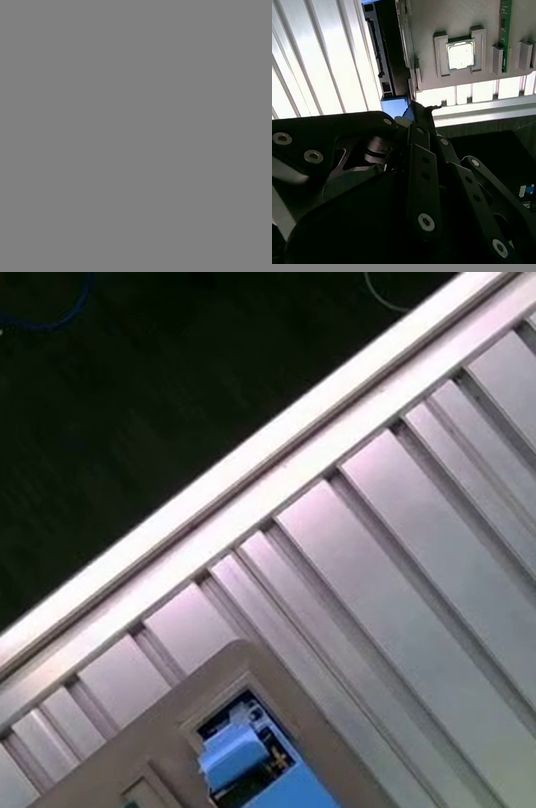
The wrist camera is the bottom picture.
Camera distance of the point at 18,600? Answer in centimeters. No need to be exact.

Its depth is about 111 cm.

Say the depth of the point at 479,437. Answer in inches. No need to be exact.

The depth is 14 in.

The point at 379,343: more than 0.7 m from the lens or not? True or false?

False

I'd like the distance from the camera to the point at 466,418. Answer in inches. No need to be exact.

I'd estimate 14 in.

